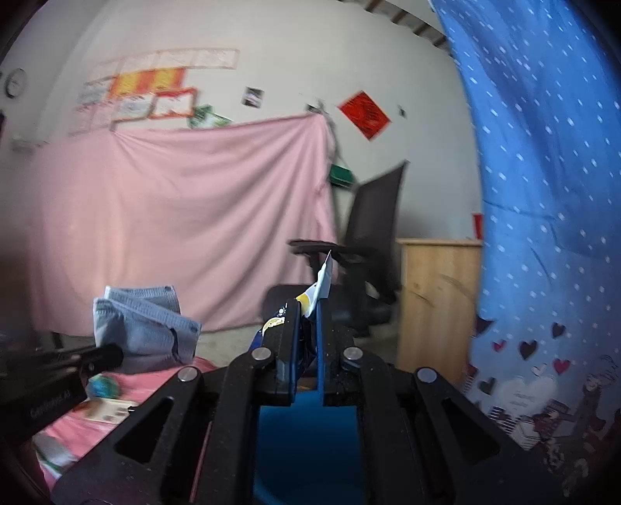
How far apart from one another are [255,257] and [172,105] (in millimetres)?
1033

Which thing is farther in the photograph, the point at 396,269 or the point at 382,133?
the point at 382,133

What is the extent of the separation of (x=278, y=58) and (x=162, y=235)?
1.36 meters

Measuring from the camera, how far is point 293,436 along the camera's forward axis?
30.3 cm

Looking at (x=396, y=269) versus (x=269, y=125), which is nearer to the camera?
(x=396, y=269)

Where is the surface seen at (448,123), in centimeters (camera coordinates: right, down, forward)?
(140.0, -122.0, 180.9)

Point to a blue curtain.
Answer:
(543, 233)

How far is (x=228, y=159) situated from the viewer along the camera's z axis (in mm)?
1155

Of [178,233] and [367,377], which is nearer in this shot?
[367,377]

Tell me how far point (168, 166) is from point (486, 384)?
1419 millimetres

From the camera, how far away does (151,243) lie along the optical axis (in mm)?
1027

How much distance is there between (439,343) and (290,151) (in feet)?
3.83

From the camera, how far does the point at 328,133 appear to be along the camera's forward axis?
4.219 ft

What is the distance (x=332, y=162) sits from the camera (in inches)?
51.93

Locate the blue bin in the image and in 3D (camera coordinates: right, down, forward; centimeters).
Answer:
[307,443], at (0.1, 34.1, 31.3)

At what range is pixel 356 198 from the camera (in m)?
1.11

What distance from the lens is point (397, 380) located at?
68 mm

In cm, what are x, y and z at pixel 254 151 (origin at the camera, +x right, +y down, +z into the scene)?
(-28.1, -51.9, 119.8)

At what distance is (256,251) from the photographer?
1.19 meters
